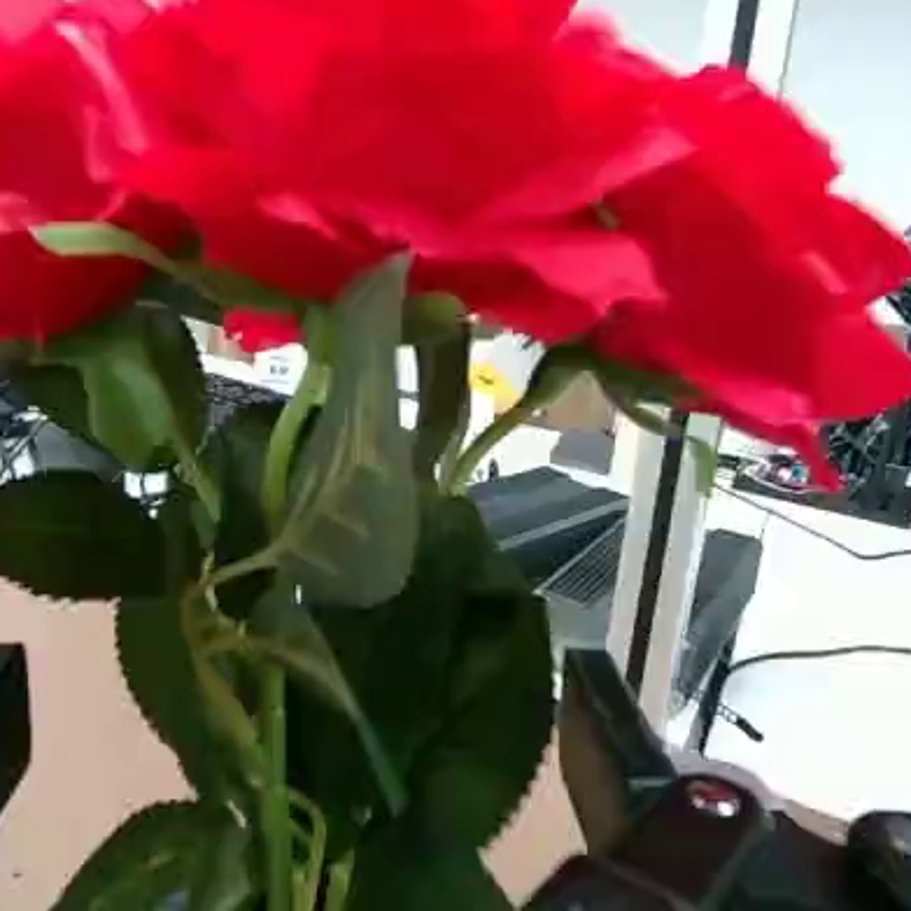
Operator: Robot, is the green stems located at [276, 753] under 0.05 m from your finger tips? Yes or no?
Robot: yes
